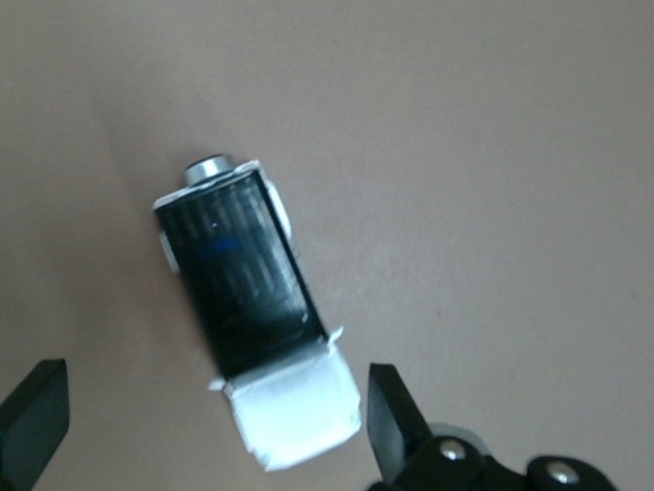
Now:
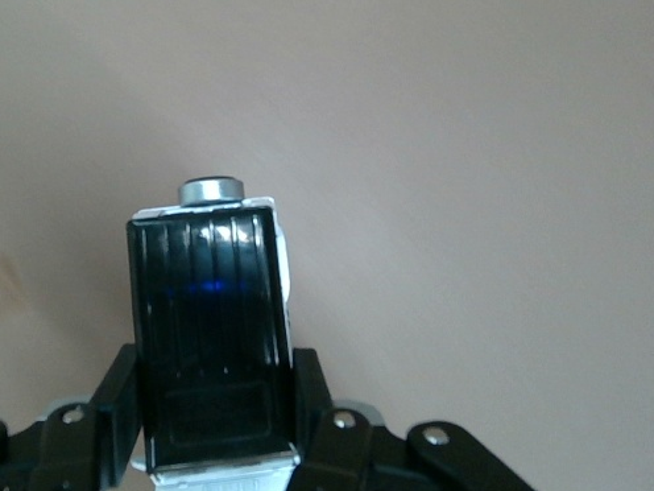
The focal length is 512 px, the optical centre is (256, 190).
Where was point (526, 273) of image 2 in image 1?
out of view
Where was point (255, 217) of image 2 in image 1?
moved
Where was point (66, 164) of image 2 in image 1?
[419, 316]
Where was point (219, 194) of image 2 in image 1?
moved
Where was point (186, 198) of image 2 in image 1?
moved
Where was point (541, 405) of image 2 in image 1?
out of view
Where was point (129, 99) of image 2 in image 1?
[498, 264]
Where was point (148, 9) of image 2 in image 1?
[537, 173]
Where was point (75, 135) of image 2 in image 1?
[436, 287]
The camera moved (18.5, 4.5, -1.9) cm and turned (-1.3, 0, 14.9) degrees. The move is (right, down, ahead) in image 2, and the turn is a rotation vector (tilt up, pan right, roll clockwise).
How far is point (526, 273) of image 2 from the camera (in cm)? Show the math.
In image 1: out of view, so can't triangulate
Depth by eye: about 26.6 cm
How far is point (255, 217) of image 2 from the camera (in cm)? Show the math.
In image 1: it moved, so can't triangulate
Depth by eye: about 14.5 cm
